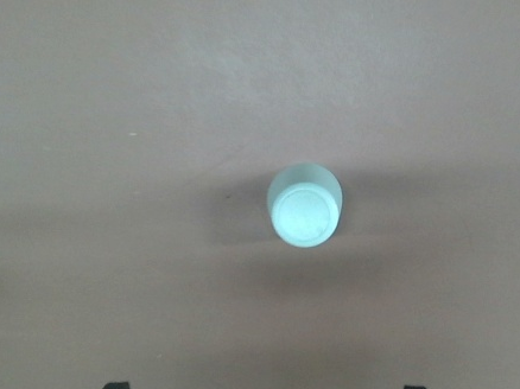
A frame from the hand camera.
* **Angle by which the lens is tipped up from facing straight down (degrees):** 11
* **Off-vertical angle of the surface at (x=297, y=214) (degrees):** 89
